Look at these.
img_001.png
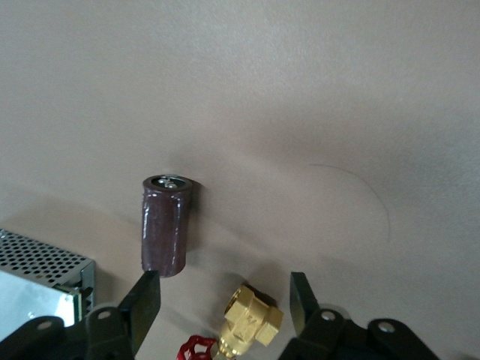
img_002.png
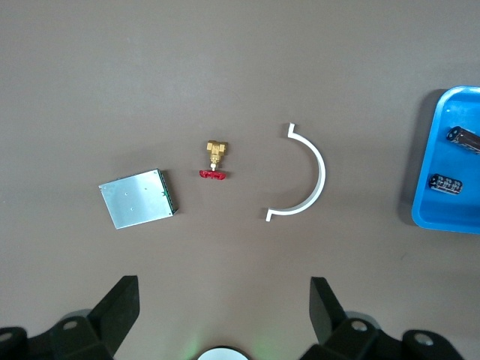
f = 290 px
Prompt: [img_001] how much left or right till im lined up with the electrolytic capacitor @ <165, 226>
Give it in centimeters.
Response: left by 3.7 centimetres

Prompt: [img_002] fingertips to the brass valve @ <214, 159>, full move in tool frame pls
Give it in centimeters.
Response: left by 4.3 centimetres, up by 7.3 centimetres, forward by 40.4 centimetres

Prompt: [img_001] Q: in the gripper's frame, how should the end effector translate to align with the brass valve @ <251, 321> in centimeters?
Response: right by 1.6 centimetres, down by 2.8 centimetres

